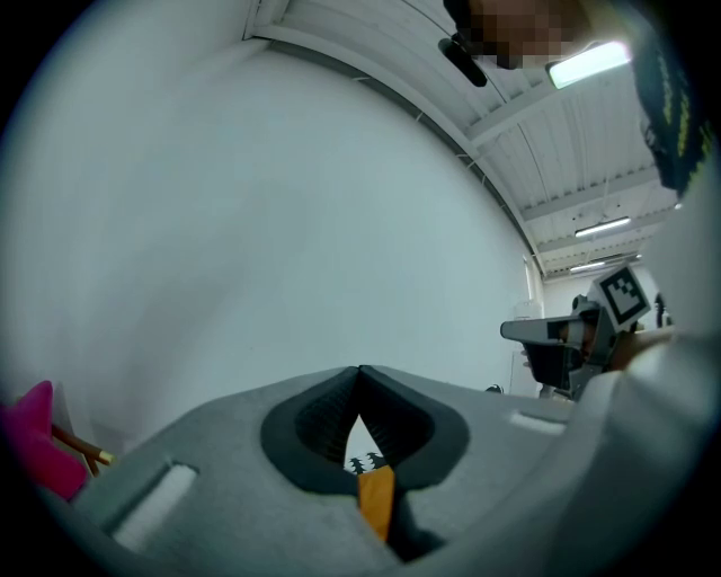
Can you tell me which is farther away, the spot at x=441, y=328 or the spot at x=489, y=183?
the spot at x=489, y=183
Give me the range from the camera to the spot at x=470, y=316. I need it in millimetres.
~861 mm
How far is the spot at x=332, y=320 from where the picture was taken? I need it in millimetres.
~463 mm
How far is the spot at x=470, y=316 from the spot at x=441, y=328? I need it in millimetres.
~309 mm
In three-dimensional space, how far apart are the spot at x=302, y=248 and the spot at x=412, y=229? I need it in millimetres.
~479 mm
Which is nearer to us in this shot, the spot at x=473, y=263 or the spot at x=302, y=248?
the spot at x=302, y=248
